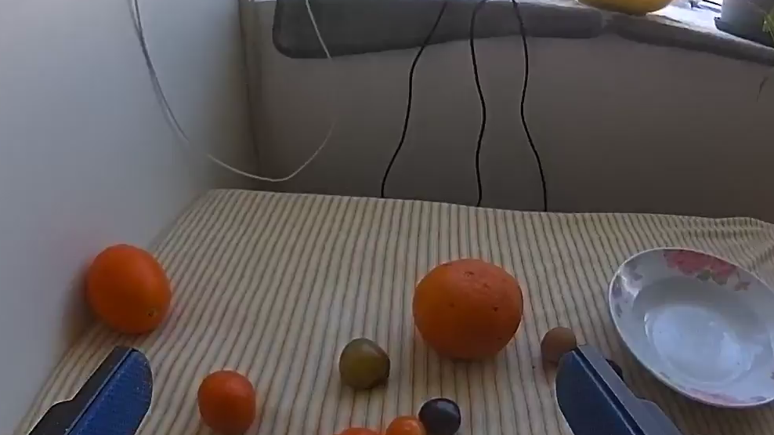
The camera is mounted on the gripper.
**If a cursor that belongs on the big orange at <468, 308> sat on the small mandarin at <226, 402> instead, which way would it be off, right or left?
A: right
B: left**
B

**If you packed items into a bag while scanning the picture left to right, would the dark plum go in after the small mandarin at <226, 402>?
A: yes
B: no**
A

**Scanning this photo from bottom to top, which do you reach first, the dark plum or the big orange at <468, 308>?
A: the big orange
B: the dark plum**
B

